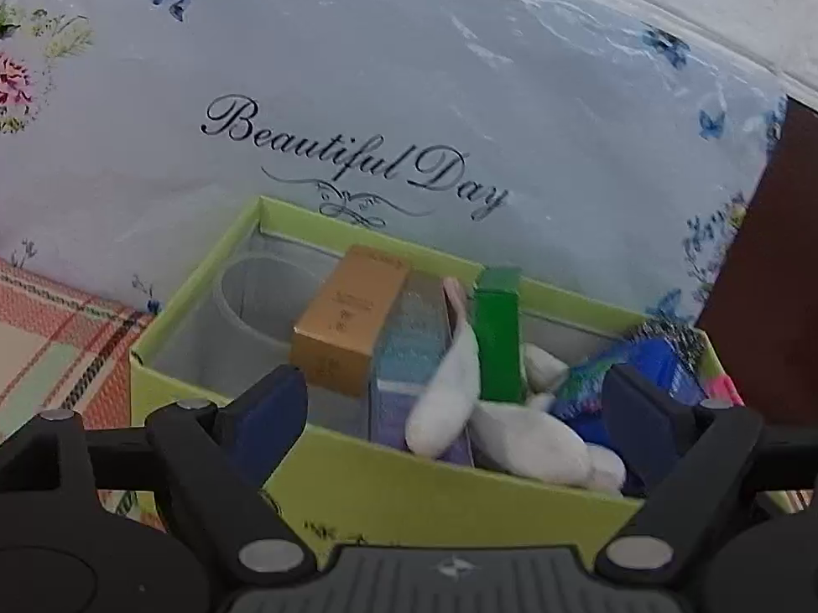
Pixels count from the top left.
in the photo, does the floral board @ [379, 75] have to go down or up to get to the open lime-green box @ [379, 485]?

Down.

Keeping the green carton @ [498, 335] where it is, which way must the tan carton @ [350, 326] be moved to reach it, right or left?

Right.

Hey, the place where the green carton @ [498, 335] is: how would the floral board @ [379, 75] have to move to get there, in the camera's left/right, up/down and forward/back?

Right 2.3 inches, down 4.9 inches, back 2.2 inches.

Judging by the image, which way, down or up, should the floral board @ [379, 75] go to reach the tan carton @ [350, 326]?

Down.

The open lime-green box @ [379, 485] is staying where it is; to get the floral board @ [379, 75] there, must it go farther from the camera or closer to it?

Closer.

